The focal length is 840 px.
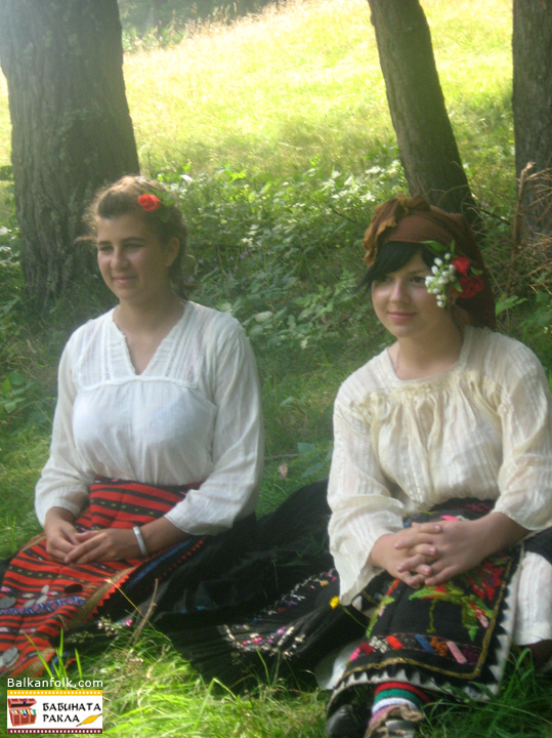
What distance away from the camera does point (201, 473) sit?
3.05 m

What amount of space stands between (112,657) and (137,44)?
569 inches

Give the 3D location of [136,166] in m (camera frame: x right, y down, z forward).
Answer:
(-0.95, -1.38, 5.73)

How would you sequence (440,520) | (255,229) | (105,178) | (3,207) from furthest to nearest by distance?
(3,207)
(255,229)
(105,178)
(440,520)

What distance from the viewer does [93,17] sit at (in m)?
5.51

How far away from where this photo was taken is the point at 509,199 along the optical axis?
5.85 metres

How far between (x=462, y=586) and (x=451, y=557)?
0.09 meters

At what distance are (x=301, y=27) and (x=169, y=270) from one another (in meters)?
11.6

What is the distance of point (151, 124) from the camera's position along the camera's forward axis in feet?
33.1

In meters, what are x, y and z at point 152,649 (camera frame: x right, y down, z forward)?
(-0.41, 0.92, 2.76)

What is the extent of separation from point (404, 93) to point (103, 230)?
108 inches

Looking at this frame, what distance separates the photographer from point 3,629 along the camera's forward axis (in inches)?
107

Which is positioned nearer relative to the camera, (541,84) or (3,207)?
(541,84)

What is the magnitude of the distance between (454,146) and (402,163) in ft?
1.09

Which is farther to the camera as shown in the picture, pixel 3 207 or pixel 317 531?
pixel 3 207

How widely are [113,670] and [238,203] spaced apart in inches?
190

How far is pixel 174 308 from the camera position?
322 centimetres

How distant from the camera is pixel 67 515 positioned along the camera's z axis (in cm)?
314

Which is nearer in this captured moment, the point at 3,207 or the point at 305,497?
the point at 305,497

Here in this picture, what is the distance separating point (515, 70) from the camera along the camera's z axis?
488 cm

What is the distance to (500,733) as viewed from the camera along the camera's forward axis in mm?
2072

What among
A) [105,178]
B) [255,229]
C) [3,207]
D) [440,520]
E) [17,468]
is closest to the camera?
[440,520]

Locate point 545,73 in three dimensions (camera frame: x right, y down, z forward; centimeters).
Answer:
(150, -165, 468)
